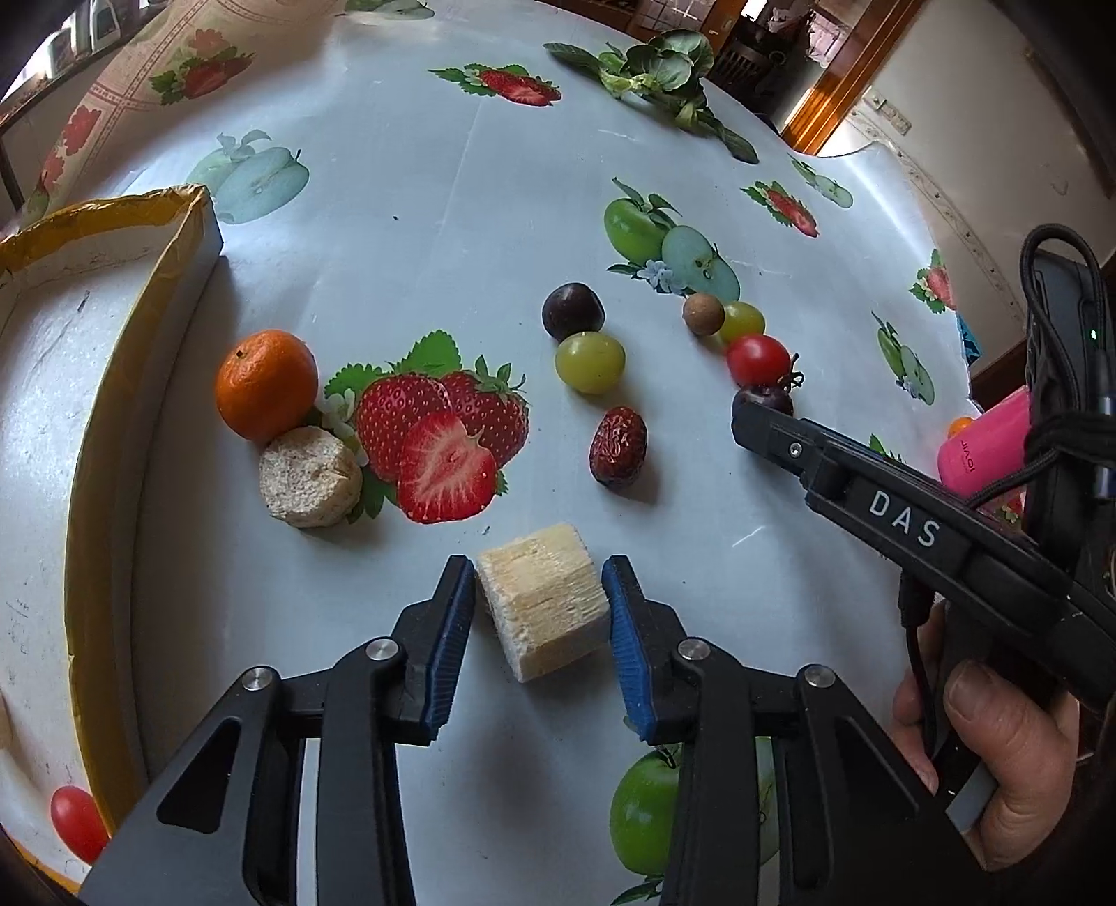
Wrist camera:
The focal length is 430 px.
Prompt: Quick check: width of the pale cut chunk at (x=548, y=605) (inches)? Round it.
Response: Approximately 1 in

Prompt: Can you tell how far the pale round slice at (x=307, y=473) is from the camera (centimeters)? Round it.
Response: Approximately 11 cm

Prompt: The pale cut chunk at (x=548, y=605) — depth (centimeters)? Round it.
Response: Approximately 10 cm

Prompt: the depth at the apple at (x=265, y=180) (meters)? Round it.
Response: Approximately 0.16 m

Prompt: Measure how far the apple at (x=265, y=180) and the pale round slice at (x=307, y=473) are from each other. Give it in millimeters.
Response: Approximately 181 mm

